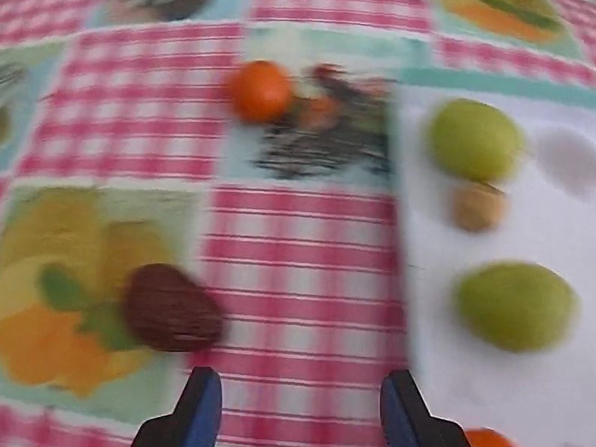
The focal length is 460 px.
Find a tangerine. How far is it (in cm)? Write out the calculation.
Position in the image: (260, 89)
Endpoints: (229, 94), (292, 89)
Size in pixels = sqrt((292 - 229)**2 + (94 - 89)**2) = 63 px
Real size ~ 3.2 cm
Distance from the camera = focal length * real size / size in pixels = 460 * 3.2 / 63 = 23.4 cm
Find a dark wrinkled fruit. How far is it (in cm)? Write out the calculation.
Position in the image: (168, 310)
Endpoints: (128, 280), (213, 344)
Size in pixels = sqrt((213 - 128)**2 + (344 - 280)**2) = 106 px
Real size ~ 4.3 cm
Distance from the camera = focal length * real size / size in pixels = 460 * 4.3 / 106 = 18.7 cm
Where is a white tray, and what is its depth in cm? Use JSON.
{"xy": [587, 408], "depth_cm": 17.8}
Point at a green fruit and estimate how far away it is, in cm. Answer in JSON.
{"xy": [520, 306], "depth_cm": 16.3}
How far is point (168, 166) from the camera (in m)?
0.233
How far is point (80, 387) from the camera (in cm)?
18.6
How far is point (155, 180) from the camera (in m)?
0.230
